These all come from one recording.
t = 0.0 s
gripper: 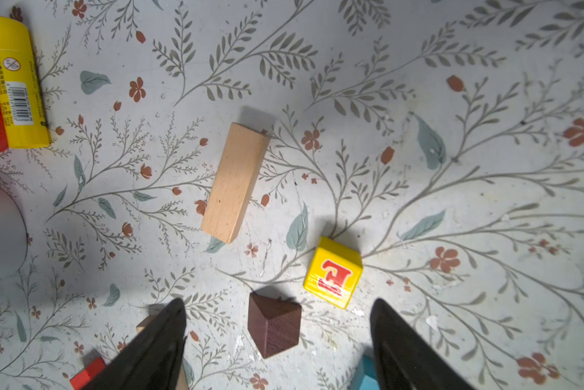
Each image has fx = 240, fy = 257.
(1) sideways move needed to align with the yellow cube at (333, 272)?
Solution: Best guess: 3.5 centimeters right.
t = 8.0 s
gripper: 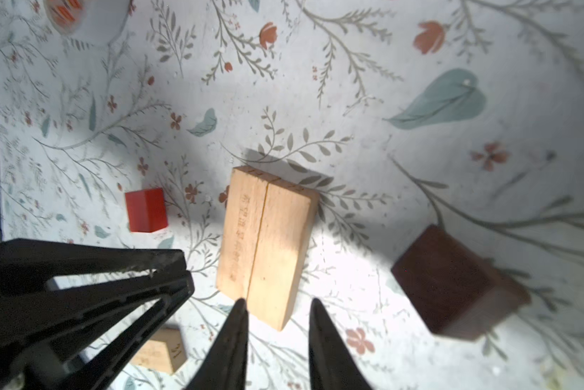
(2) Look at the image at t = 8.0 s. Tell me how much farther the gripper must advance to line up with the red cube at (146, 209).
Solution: Approx. 8.8 centimeters.
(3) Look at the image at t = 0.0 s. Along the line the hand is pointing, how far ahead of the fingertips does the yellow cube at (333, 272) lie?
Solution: About 4.2 centimeters along the axis.
